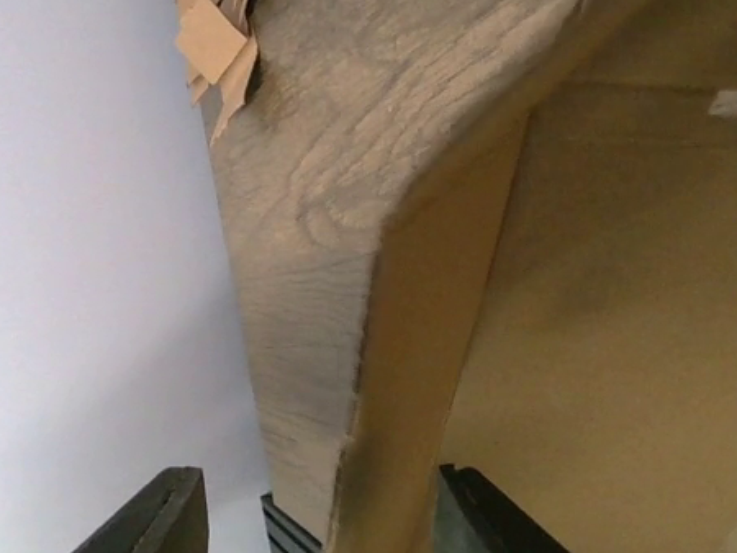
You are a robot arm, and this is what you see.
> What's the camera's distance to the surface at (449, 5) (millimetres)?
Approx. 289 millimetres
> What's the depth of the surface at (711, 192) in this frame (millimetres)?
Approx. 152 millimetres
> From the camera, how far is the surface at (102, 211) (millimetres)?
Approx. 660 millimetres
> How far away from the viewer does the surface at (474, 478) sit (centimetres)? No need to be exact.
Approx. 9 centimetres
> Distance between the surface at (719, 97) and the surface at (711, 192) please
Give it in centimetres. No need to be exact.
Approx. 2 centimetres
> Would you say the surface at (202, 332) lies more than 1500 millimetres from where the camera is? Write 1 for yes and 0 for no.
0
